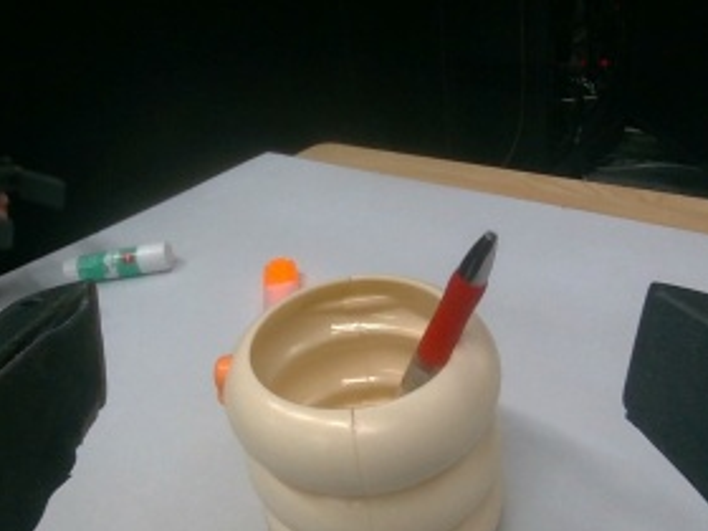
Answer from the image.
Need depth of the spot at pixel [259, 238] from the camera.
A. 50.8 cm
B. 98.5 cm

A

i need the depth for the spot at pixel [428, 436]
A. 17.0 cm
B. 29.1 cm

A

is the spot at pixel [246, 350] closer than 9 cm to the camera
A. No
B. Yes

A

